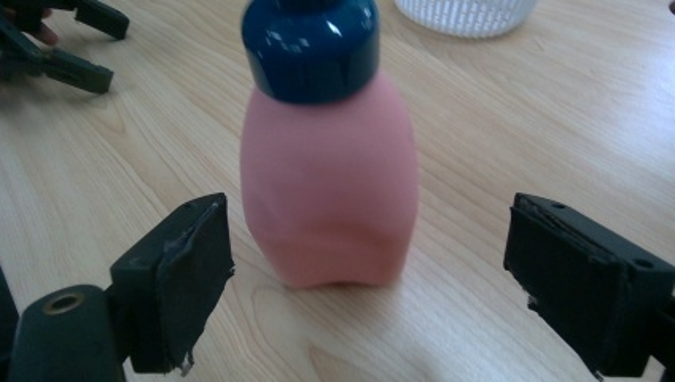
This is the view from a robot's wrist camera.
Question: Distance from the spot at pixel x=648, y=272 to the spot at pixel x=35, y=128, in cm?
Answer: approx 36.5 cm

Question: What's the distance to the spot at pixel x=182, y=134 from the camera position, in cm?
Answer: Roughly 25.4 cm from the viewpoint.

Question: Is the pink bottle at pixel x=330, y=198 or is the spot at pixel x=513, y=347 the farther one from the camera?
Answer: the spot at pixel x=513, y=347

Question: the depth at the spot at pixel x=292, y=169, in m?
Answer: 0.105 m, roughly.

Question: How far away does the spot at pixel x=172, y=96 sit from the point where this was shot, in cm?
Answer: Approximately 28.1 cm.

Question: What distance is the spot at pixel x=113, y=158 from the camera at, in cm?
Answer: I'd estimate 24.5 cm.

